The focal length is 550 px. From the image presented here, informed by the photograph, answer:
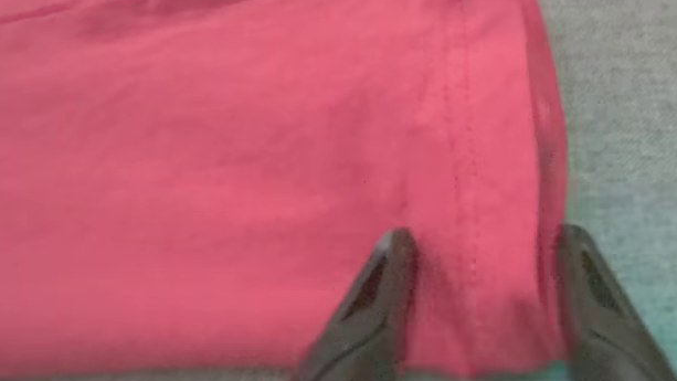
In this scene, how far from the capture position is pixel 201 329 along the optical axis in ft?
0.343

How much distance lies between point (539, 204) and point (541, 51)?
3.5cm

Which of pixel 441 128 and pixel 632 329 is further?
pixel 441 128

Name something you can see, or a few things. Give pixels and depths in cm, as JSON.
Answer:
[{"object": "red hem", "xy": [99, 147], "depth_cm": 13.2}]

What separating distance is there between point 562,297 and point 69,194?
0.102 meters

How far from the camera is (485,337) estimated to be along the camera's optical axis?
0.088 m

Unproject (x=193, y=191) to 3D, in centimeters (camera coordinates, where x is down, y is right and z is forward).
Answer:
(0.0, -2.8, 12.1)

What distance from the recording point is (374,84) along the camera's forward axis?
11.7 cm

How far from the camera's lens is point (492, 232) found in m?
0.094

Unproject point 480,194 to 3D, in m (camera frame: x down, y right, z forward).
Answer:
(0.001, 0.026, 0.098)

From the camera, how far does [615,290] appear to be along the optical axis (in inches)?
3.11

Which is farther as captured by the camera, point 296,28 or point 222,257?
point 296,28

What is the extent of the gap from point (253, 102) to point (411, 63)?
0.035 metres

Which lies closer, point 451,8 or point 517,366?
point 517,366

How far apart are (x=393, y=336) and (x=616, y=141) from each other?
2.47 inches

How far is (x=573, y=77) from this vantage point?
0.118 m

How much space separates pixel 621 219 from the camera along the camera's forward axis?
0.096 metres

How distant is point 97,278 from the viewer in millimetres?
116
